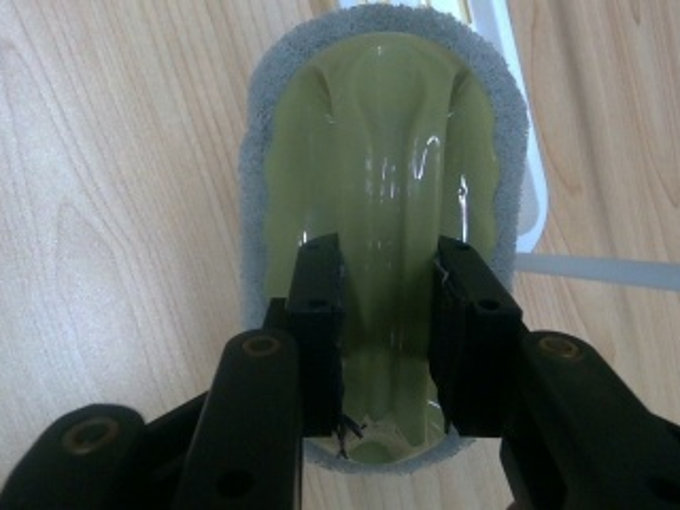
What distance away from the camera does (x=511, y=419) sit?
0.077m

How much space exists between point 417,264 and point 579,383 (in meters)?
0.038

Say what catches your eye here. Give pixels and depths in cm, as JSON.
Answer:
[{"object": "brush", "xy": [381, 192], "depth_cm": 9.2}]

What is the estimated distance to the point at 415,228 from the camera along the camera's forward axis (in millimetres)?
93

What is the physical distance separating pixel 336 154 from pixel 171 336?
0.405 feet

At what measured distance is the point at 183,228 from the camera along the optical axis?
18.3cm

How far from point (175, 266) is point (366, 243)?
0.114m

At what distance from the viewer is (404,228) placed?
93 mm

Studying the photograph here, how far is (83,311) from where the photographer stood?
174mm

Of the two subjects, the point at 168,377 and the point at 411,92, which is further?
the point at 168,377

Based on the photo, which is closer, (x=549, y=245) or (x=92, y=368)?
(x=92, y=368)

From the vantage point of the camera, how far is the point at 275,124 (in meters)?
0.101

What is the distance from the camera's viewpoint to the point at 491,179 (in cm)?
10.9

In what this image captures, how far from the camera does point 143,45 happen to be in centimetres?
17.5

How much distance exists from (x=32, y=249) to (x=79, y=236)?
1.6cm

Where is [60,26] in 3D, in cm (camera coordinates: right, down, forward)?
(-10.2, -8.4, 16.7)

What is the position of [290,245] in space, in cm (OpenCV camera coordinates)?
(-1.2, -0.2, 10.8)
